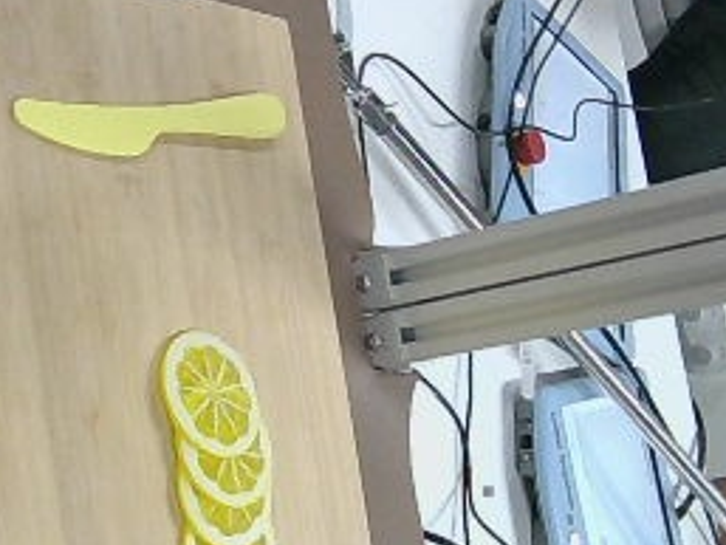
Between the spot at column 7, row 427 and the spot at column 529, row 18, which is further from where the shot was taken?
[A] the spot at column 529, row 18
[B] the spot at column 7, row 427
A
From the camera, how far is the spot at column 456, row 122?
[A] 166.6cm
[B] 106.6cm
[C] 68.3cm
B
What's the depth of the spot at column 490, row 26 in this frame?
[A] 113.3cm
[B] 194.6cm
A
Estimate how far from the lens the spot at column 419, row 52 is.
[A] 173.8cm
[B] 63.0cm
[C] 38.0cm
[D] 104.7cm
D
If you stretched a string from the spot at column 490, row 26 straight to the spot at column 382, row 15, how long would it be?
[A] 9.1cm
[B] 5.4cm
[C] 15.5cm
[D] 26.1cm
C
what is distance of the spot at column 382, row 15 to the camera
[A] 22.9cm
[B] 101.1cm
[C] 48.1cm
B
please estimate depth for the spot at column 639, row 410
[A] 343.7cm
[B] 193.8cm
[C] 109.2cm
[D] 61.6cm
C
